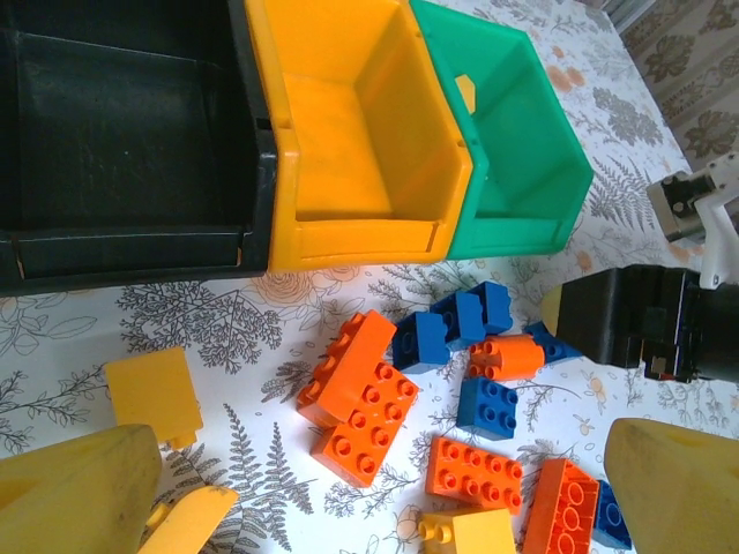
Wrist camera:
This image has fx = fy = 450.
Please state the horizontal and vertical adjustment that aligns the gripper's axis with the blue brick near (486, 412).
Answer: 6.8cm to the right, then 12.6cm down
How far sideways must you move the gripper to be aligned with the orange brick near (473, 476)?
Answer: 5.8cm to the right
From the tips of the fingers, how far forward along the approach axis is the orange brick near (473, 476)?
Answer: 12.1cm
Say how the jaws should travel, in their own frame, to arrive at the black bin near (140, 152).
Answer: 13.9cm to the left, then 2.4cm up, then 19.6cm forward
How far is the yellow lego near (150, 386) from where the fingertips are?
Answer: 13.9cm
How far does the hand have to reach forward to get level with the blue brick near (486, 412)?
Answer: 14.6cm
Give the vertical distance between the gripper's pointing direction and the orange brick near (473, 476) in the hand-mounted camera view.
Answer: 15.3cm down
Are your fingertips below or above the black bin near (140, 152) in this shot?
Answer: below
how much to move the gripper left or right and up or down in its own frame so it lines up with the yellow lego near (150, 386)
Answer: 9.8cm to the left, then 5.4cm down
